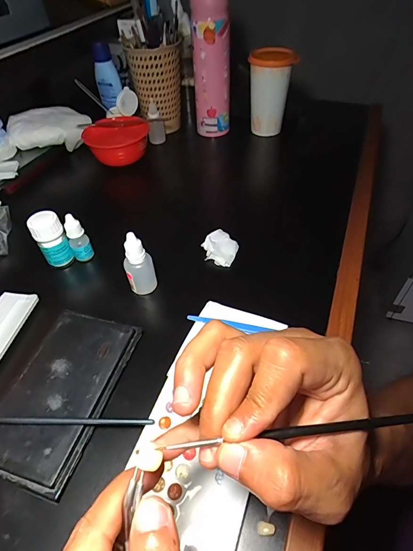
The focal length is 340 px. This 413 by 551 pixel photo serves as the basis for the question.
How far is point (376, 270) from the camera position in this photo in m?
1.409

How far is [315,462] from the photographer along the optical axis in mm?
148

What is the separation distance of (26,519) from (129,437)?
8.8cm

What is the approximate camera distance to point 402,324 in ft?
3.976

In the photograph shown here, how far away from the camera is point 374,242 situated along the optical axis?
1.313 metres

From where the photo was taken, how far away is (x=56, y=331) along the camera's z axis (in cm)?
33.9

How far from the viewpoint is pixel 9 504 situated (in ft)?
0.835

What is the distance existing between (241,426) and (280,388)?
2.4 centimetres

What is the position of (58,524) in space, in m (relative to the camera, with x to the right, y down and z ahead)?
(-0.108, 0.182, 0.246)

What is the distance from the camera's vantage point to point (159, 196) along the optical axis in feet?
2.301

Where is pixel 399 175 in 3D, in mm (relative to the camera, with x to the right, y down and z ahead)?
(605, -314, 1059)

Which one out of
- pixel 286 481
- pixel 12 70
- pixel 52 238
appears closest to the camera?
pixel 286 481

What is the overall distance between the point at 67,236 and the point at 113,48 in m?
0.389

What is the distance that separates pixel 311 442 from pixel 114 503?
3.70 inches

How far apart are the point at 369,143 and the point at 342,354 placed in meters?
0.931

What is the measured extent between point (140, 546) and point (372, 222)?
4.320 ft

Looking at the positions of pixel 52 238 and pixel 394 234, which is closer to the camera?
pixel 52 238

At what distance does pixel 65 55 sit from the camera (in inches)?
25.89

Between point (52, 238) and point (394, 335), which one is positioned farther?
point (394, 335)

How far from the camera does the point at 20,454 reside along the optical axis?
264 mm

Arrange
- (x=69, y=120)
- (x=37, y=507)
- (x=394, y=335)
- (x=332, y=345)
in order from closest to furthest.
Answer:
(x=332, y=345) → (x=37, y=507) → (x=69, y=120) → (x=394, y=335)

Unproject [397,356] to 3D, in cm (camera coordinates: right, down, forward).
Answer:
(65.0, 27.7, 114.9)
